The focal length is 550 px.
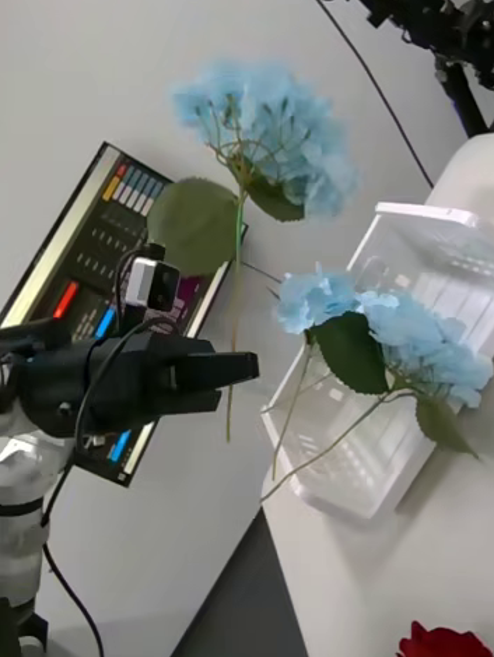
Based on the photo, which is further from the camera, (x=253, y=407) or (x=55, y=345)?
(x=253, y=407)

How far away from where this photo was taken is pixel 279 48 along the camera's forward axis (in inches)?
85.38

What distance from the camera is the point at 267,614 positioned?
2345 millimetres

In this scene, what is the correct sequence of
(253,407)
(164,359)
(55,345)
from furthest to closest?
(253,407), (55,345), (164,359)

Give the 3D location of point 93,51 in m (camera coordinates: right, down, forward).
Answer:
(-0.575, -1.037, 2.064)

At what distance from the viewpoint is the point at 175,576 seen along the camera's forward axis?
281.1 cm

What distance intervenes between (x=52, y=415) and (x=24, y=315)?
1.607 meters

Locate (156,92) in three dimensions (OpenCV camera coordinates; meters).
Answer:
(-0.351, -0.907, 2.131)

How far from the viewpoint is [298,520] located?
0.846m

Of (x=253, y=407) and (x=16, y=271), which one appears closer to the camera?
(x=16, y=271)

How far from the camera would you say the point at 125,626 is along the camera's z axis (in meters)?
2.829

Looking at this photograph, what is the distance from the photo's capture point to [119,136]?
2141 mm

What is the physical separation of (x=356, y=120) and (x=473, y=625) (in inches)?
84.52

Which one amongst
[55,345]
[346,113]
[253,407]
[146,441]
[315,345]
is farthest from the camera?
[253,407]

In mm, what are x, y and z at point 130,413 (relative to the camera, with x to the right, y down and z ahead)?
(-92, 67, 435)

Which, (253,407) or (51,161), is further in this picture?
(253,407)

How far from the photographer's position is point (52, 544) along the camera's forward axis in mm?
2591

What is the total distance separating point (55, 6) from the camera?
201.2 cm

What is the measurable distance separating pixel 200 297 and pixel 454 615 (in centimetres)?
174.2

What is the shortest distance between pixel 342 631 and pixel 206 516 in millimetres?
2219

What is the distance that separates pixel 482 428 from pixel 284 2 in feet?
6.778

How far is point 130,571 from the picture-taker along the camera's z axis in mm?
2735

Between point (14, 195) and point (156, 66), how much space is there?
2.397 ft
